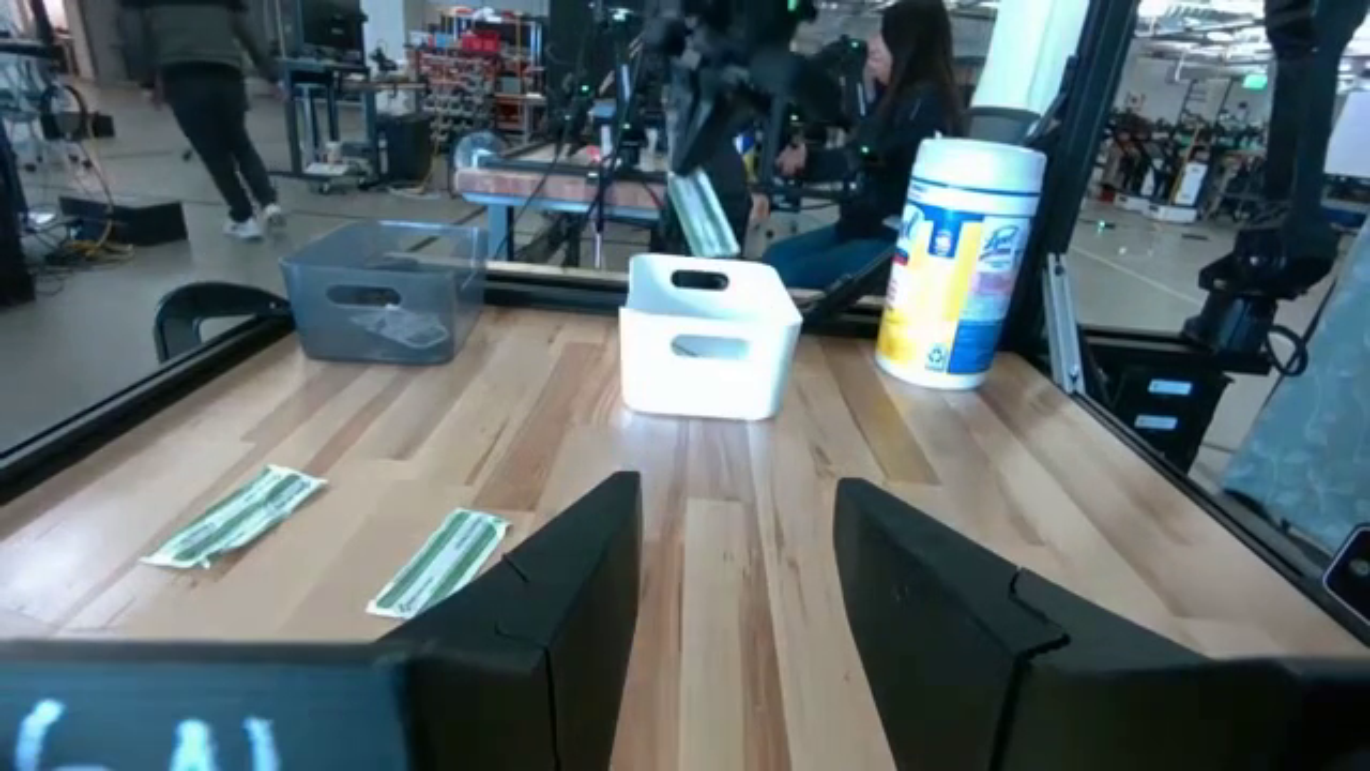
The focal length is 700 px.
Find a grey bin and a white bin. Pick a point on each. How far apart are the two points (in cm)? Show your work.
Grey bin: pixel (388, 277), depth ≈ 53.7 cm
White bin: pixel (681, 356), depth ≈ 51.8 cm
Gap in the image plane ≈ 23.7 cm
Depth gap = 53.7 - 51.8 = 1.9 cm
Distance = √(gap in the image plane² + depth gap²) = √(23.7² + 1.9²) = 23.8 cm
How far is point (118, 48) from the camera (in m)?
4.349
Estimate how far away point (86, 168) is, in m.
3.611
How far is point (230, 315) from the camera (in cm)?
59.0
